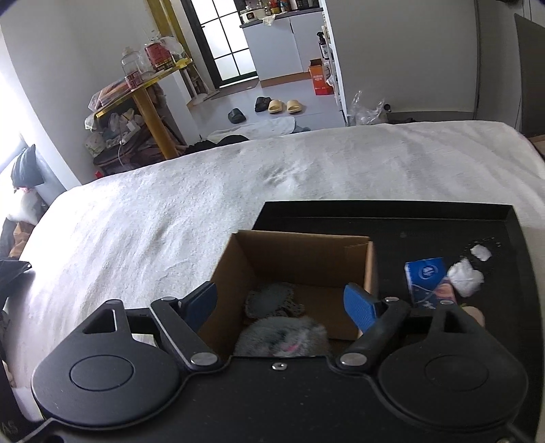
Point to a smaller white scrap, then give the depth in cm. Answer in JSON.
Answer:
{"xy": [480, 252], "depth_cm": 25.0}

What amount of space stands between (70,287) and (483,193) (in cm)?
90.5

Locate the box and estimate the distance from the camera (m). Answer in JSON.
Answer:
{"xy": [370, 269], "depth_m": 0.200}

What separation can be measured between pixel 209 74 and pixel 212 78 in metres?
0.067

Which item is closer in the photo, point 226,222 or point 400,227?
point 400,227

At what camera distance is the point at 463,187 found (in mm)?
359

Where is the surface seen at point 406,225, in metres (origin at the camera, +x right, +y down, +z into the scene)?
(0.184, 0.001, 0.335)

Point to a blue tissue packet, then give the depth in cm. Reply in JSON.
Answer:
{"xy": [426, 276], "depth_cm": 25.7}

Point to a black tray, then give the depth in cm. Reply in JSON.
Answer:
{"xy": [443, 222], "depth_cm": 31.7}

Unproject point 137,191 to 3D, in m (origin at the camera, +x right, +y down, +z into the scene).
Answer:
(-0.410, -0.096, 0.646)

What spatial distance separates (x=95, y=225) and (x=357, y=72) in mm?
1409

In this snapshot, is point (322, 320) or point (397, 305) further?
point (322, 320)

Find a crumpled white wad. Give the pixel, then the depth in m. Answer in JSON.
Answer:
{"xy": [465, 276], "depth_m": 0.231}

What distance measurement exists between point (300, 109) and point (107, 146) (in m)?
1.356

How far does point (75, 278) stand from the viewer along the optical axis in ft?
1.548

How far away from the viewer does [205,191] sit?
0.550 m

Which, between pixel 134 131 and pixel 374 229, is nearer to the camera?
pixel 374 229

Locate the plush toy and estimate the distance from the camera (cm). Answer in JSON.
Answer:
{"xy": [283, 337], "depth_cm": 21.9}

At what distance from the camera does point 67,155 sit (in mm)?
1093

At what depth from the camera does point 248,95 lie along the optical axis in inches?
91.89

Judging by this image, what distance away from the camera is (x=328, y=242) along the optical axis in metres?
0.246

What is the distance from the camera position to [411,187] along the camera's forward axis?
0.394m

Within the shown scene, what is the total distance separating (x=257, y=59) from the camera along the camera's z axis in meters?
2.188
